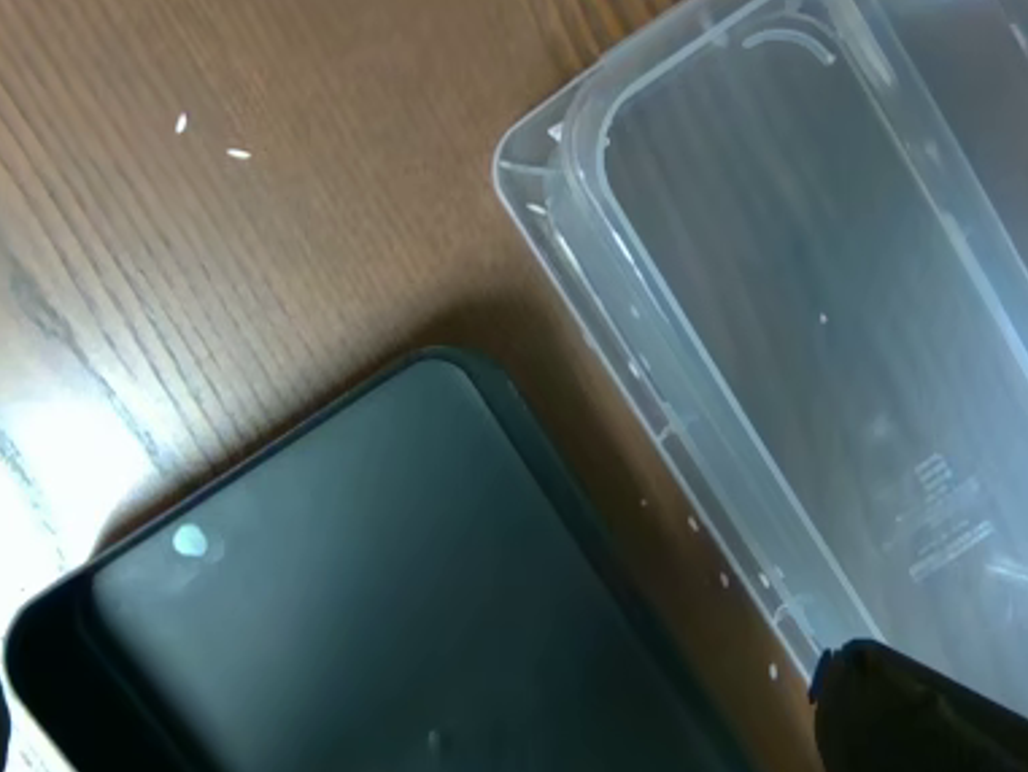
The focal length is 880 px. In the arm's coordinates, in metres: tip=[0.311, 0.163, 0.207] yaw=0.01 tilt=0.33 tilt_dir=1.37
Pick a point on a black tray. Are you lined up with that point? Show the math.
Black tray: at (344, 597)
Spot straight below the gripper: (357, 395)
Offset right in the image ≈ -0.005 m
Offset up in the image ≈ -0.076 m
Image right, in the arm's axes = (cos(yaw), sin(yaw)) = (cos(0.01), sin(0.01)) = (1.000, 0.010)
Image up, in the arm's axes = (-sin(yaw), cos(yaw)) = (-0.010, 1.000)
Move = offset right × image right + offset up × image up = -0.005 × (1.000, 0.010) + (-0.076) × (-0.010, 1.000) = (-0.004, -0.076) m
New position = tip + move = (0.311, 0.163) + (-0.004, -0.076) = (0.307, 0.087) m
Length of the move = √((-0.004)² + (-0.076)²) = 0.076 m
Lined up (within 0.02 m)? 0.076 ≥ 0.02, so no
